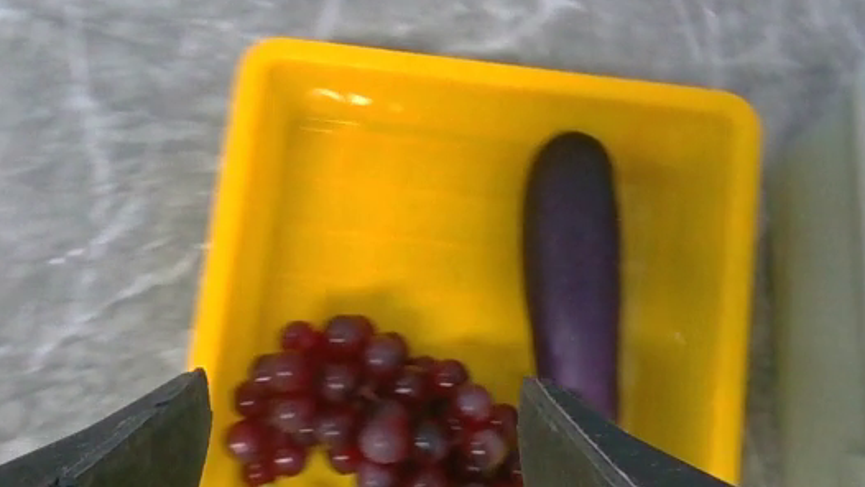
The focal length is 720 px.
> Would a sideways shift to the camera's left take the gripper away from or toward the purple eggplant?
away from
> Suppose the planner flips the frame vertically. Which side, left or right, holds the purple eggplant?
right
